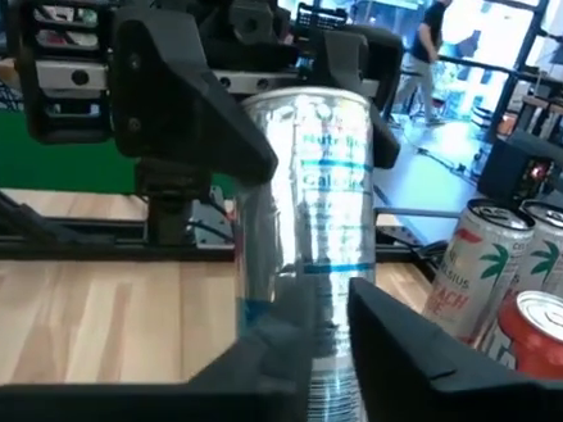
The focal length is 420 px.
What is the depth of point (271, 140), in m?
0.139
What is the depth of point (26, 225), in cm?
47.1
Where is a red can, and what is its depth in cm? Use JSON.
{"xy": [545, 337], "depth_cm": 25.8}
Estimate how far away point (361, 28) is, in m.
0.214
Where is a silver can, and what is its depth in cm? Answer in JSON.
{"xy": [305, 225], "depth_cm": 13.6}
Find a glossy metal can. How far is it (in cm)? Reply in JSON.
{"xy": [494, 230], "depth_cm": 31.7}
